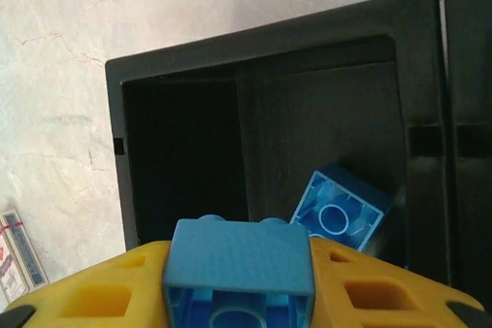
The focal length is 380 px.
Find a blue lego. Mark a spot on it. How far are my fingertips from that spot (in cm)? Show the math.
Where the fingertips would meet: pixel (237, 263), depth ≈ 9.3 cm
Blue lego: pixel (239, 285), depth ≈ 7.3 cm
Forward = object depth - fingertip depth = 7.3 - 9.3 = -2.0 cm
Right of the fingertips ≈ 0.0 cm
Down from the fingertips ≈ -0.3 cm
Total distance = √(forward² + right² + down²) = √((-2.0)² + 0.0² + (-0.3)²) = 2.0 cm
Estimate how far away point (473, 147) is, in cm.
8.2
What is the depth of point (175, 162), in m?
0.169
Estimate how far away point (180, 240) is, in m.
0.083
